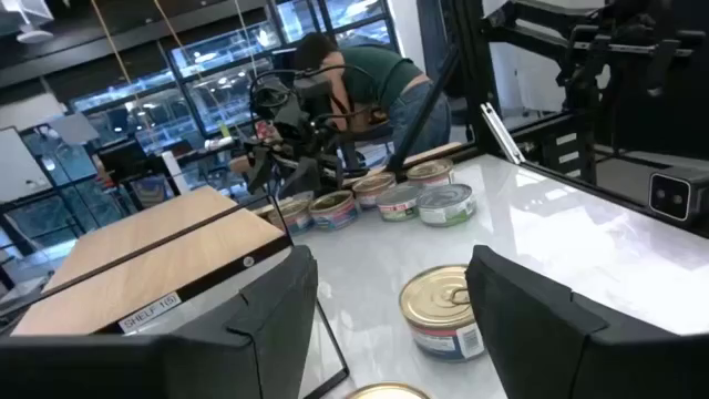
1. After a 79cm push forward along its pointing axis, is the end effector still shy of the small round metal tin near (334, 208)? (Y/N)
N.
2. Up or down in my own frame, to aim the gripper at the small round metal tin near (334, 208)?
Down.
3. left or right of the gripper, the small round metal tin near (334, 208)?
Left.
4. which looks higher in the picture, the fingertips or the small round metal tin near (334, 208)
The small round metal tin near (334, 208).
